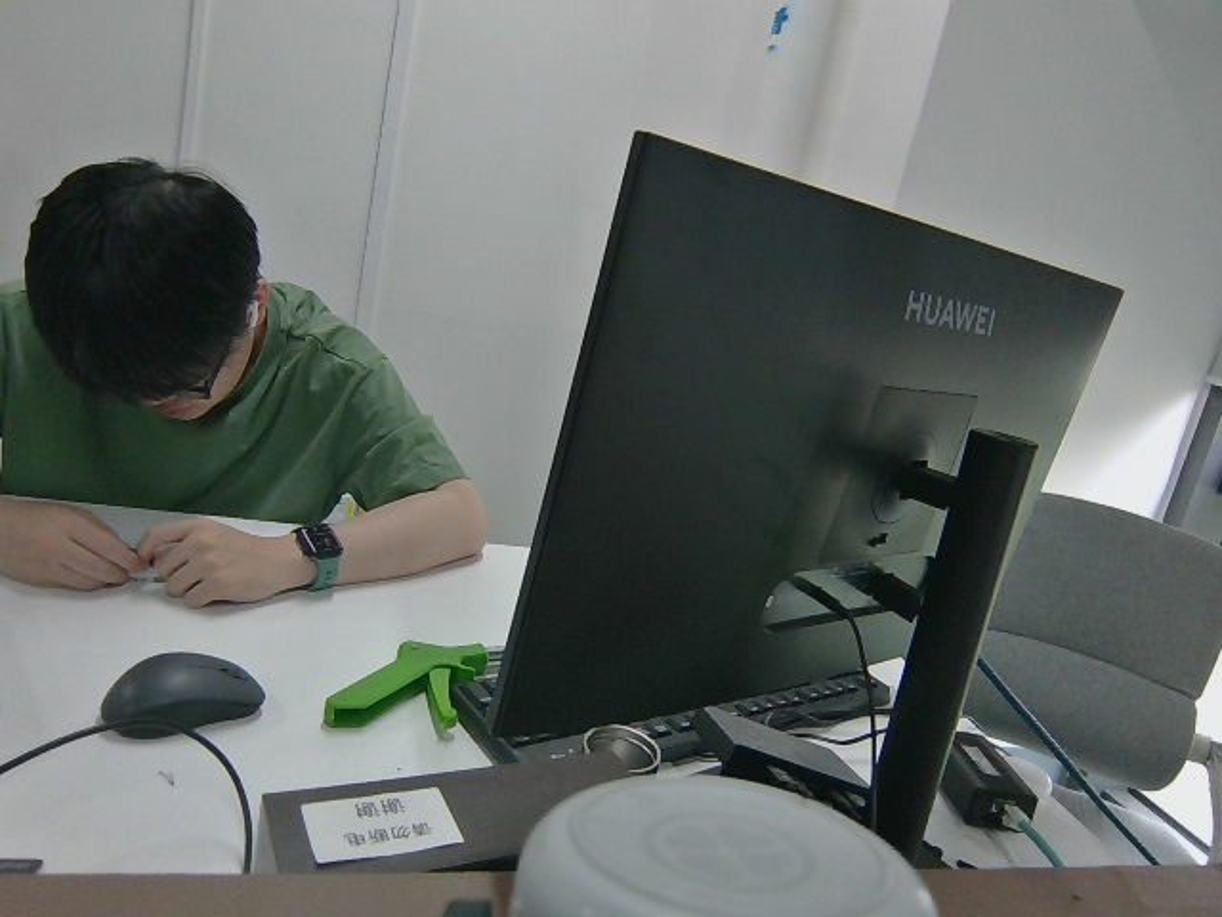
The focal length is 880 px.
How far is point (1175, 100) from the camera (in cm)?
179.2
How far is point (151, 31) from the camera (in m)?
1.877
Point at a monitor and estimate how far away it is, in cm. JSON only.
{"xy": [795, 342], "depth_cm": 47.9}
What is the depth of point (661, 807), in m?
0.154
